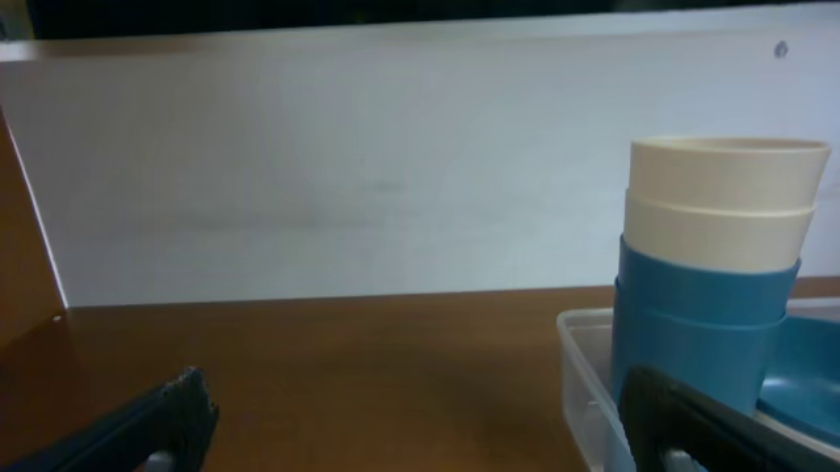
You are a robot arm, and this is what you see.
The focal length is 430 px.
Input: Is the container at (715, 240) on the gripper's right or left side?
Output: I'd say right.
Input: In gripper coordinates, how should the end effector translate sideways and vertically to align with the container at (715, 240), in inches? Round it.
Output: You'd move 6 inches right and 1 inch down.
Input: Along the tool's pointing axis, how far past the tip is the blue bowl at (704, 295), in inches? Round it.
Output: 5 inches ahead.
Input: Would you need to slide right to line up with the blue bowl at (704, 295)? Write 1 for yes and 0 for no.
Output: 1
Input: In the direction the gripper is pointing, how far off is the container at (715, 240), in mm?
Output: Looks like 121 millimetres.
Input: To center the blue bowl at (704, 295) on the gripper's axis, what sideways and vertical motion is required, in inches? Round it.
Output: Shift 6 inches right and 2 inches down.
